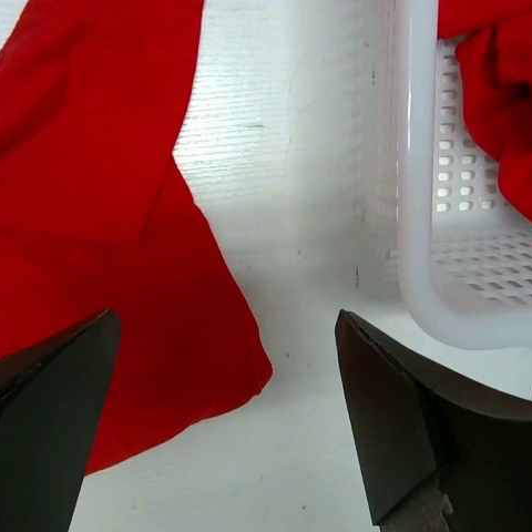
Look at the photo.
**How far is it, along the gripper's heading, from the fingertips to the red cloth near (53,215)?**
8 centimeters.

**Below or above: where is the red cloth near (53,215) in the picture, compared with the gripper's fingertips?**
Above.

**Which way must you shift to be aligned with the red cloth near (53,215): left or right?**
Left.

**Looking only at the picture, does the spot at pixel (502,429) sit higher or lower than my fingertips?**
Lower.

